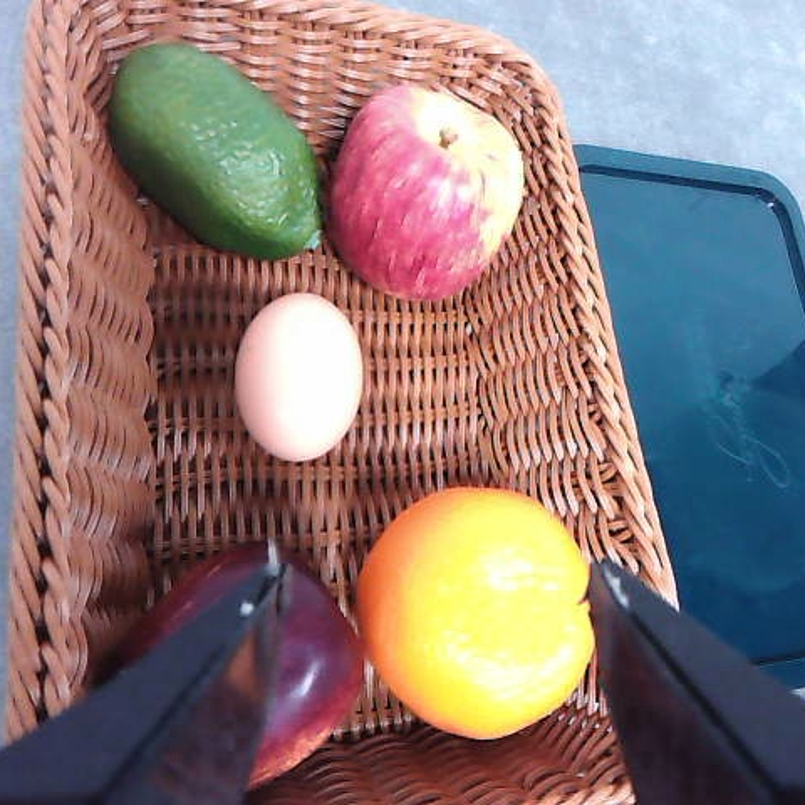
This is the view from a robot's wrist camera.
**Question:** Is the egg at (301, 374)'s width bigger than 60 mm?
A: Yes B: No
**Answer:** B

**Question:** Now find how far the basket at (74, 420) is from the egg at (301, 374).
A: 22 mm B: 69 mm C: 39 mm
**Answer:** B

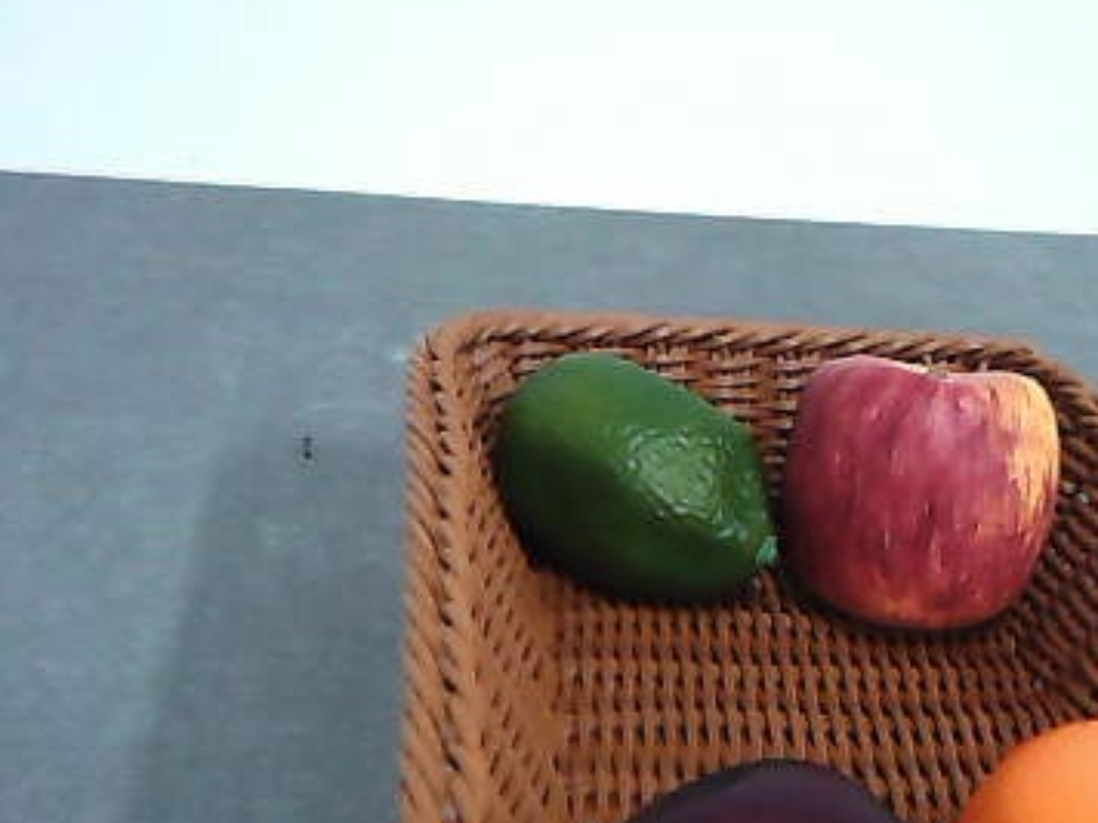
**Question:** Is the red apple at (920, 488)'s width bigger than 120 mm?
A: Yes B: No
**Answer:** B

